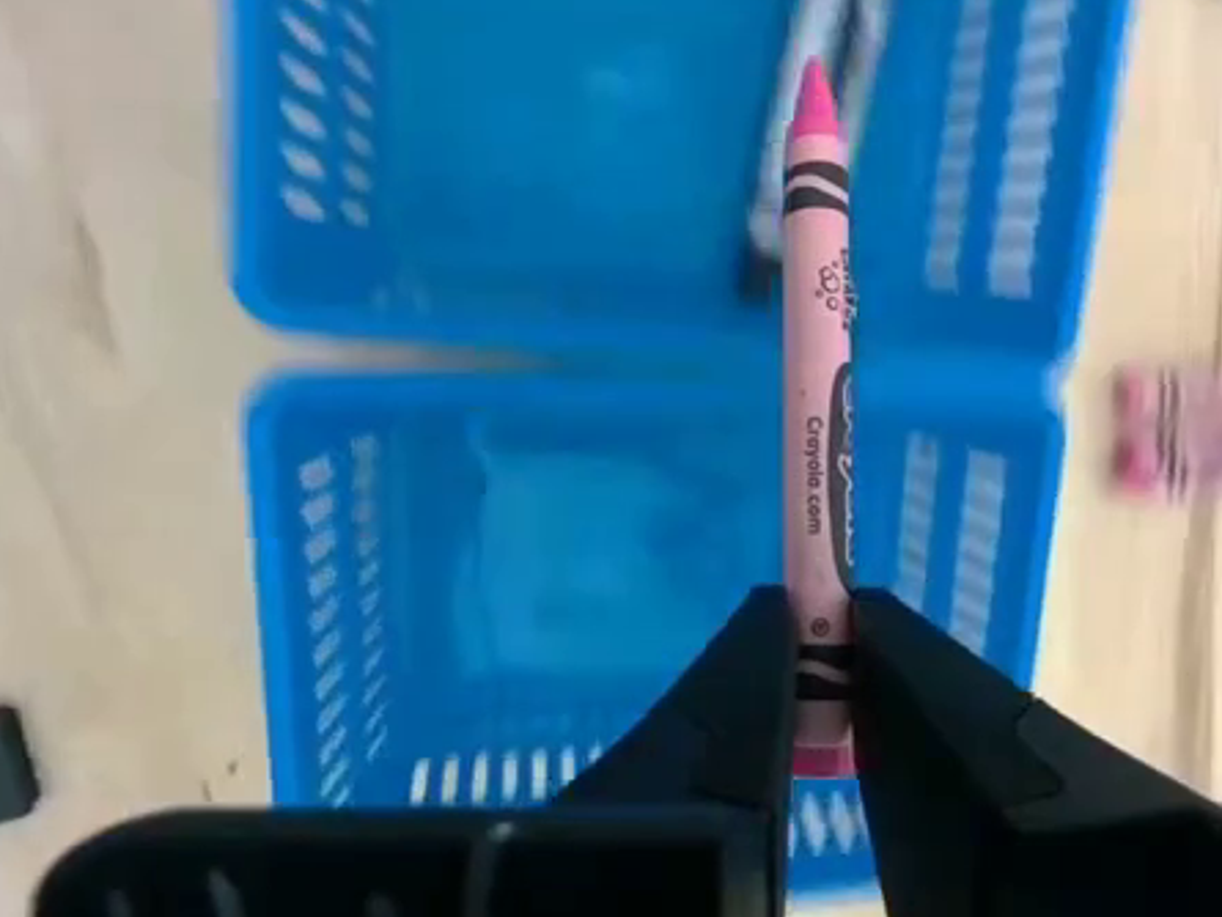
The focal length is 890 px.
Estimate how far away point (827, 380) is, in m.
0.11
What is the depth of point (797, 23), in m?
0.20
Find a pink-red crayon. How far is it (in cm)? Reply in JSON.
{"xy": [814, 223], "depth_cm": 10.8}
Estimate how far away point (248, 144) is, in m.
0.14
